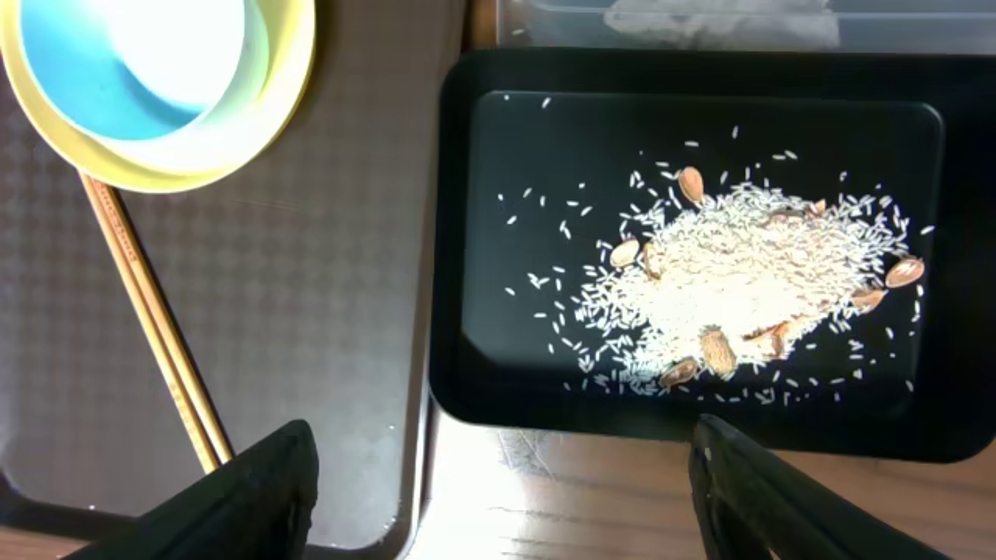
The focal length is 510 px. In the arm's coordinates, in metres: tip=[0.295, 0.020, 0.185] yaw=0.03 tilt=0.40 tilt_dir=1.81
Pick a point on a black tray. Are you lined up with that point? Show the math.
Black tray: pixel (483, 234)
Where the gripper would land: (524, 325)
Gap right in the picture ~ -0.023 m
Gap up in the picture ~ 0.053 m
Picture right, in the arm's axes = (cos(yaw), sin(yaw)) = (cos(0.03), sin(0.03)) = (1.000, 0.030)
Picture up, in the arm's axes = (-sin(yaw), cos(yaw)) = (-0.030, 1.000)
Move = gap right * picture right + gap up * picture up = -0.023 * (1.000, 0.030) + 0.053 * (-0.030, 1.000) = (-0.025, 0.052) m
New position = tip + move = (0.295, 0.020) + (-0.025, 0.052) = (0.270, 0.072) m
Distance to move = sqrt((-0.025)**2 + 0.052**2) = 0.058 m
Lined up (within 0.02 m)? 0.058 >= 0.02, so no
